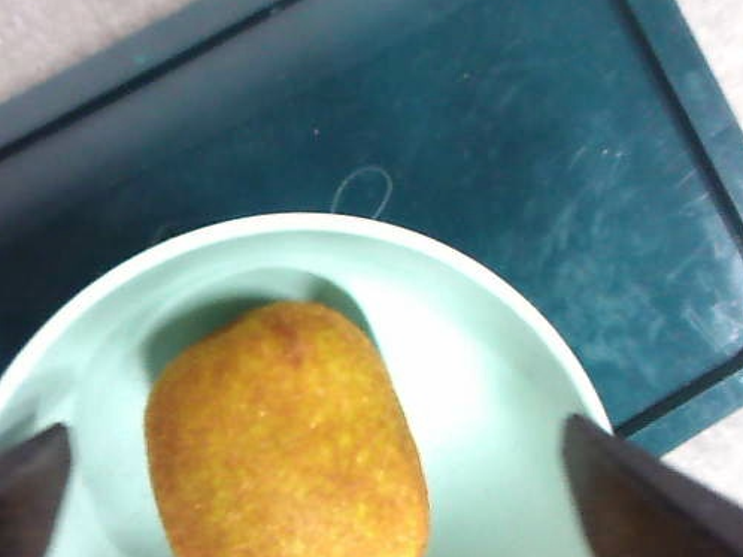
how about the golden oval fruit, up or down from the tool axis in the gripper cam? down
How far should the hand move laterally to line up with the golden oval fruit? left 0.007 m
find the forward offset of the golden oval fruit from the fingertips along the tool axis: ~0.006 m
